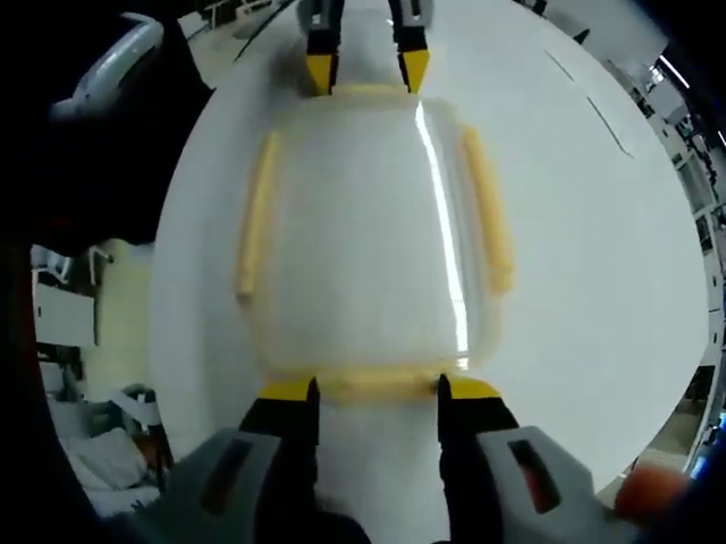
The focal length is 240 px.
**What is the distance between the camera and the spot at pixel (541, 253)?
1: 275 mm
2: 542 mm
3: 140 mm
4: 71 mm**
3

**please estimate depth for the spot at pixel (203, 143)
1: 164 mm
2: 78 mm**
1

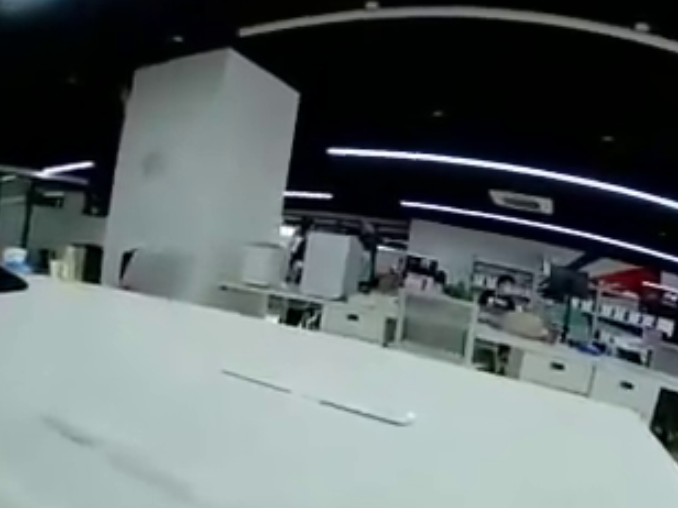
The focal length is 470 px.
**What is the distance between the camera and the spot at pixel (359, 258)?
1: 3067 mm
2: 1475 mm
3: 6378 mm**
1

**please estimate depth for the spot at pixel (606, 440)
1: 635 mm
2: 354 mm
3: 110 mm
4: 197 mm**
1

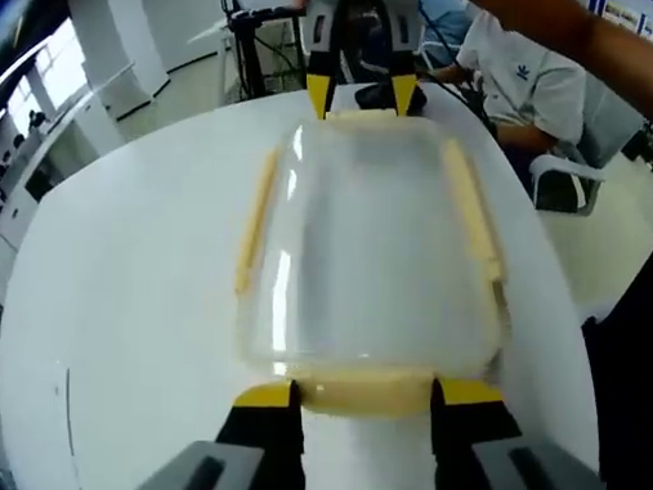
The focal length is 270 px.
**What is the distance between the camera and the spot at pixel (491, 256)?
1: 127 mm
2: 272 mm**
1

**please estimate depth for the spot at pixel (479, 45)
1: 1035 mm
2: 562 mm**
2

